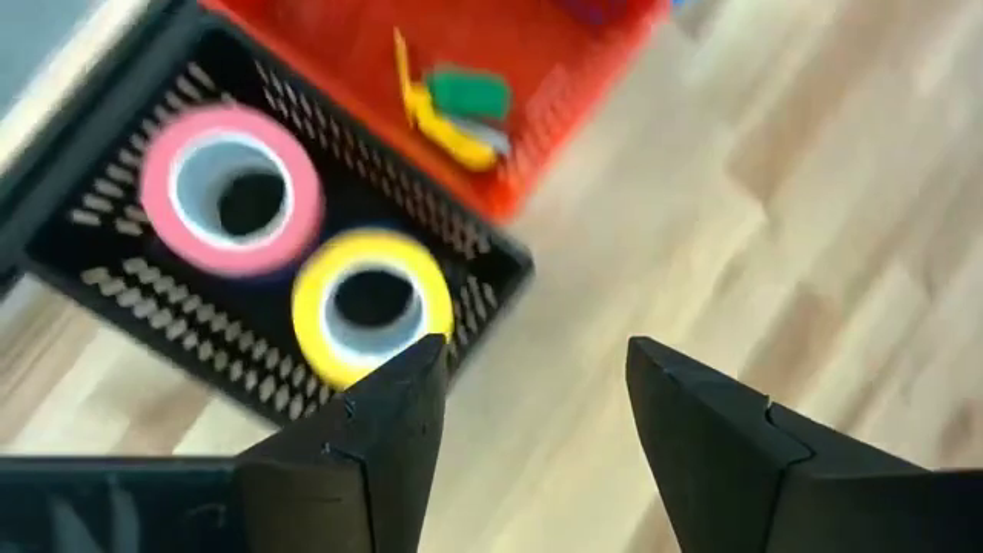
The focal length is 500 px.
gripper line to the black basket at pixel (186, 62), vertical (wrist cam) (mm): up by 69
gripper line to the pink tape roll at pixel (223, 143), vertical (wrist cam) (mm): up by 41
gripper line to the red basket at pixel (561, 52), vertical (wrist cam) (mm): up by 78
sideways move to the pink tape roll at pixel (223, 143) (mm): left by 110
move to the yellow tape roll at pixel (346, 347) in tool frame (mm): left by 68, down by 35 and forward by 76
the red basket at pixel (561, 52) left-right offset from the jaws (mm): right by 22
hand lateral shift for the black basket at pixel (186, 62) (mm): left by 123
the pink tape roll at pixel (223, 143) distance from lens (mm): 182
